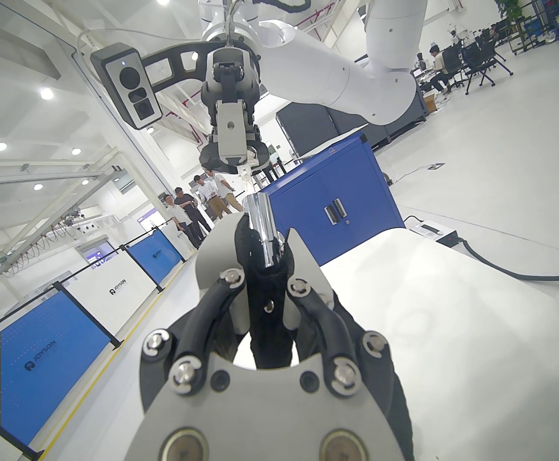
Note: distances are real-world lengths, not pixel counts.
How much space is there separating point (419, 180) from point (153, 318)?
3924mm

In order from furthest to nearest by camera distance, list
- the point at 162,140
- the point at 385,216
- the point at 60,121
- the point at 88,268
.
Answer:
the point at 162,140
the point at 60,121
the point at 88,268
the point at 385,216

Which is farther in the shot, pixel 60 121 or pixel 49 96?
pixel 60 121

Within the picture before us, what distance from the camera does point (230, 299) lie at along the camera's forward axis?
0.085 m

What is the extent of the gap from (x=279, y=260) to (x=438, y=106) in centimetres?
628.7

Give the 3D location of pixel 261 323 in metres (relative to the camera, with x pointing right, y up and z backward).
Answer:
(-0.003, -0.048, -0.113)

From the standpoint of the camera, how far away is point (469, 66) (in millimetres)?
3851

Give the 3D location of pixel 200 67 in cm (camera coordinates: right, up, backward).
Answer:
(-7.3, 18.3, -22.1)

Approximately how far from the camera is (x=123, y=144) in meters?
4.416

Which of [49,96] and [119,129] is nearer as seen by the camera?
[49,96]

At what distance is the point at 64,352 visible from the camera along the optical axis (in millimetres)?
2230

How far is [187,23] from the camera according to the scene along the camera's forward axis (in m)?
3.973

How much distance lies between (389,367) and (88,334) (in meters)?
3.687

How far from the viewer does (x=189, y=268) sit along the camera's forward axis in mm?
4529

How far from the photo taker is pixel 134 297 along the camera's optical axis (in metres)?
3.579

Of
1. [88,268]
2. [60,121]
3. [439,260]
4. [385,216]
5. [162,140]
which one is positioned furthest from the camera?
[162,140]

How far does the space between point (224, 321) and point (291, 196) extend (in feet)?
3.427

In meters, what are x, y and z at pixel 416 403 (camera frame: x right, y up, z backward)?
(0.178, -0.202, -0.232)

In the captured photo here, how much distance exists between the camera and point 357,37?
17.470 ft

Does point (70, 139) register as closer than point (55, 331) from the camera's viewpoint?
No

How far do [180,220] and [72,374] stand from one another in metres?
3.686

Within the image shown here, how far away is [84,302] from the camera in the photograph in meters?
2.774

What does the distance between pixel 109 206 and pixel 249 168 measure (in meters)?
7.085
